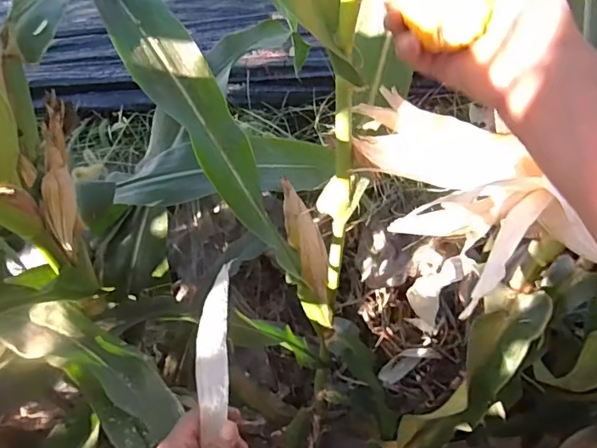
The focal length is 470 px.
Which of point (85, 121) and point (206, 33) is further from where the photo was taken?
point (206, 33)

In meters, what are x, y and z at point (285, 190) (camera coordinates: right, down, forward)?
(-0.018, -0.047, 0.642)

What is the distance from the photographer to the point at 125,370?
501mm

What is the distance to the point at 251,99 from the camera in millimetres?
1021

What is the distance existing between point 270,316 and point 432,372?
0.43 metres

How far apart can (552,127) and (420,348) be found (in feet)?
3.35

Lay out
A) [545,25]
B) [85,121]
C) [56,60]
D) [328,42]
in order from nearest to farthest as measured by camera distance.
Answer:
[545,25] → [328,42] → [85,121] → [56,60]

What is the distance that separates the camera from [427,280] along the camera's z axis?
668 mm

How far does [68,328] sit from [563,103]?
51.3cm

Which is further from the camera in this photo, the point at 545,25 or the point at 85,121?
the point at 85,121

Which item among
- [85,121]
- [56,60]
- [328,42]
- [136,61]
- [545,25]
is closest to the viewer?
[545,25]

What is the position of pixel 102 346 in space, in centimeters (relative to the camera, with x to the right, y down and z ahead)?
(-21.4, 13.3, 52.1)

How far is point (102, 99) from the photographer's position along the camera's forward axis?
3.570ft

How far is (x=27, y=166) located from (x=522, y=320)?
62.8 cm

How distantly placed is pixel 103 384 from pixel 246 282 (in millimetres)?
789

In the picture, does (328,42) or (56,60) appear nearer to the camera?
(328,42)

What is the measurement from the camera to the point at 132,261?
675 mm

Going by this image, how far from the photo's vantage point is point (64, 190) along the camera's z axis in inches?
16.90

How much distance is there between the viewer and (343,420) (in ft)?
4.31

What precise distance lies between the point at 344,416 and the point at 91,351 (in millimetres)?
962

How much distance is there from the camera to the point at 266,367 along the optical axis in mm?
1213

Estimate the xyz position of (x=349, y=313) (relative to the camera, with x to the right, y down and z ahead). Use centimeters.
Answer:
(13.1, 23.0, 124.0)

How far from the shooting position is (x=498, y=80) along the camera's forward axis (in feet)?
0.91
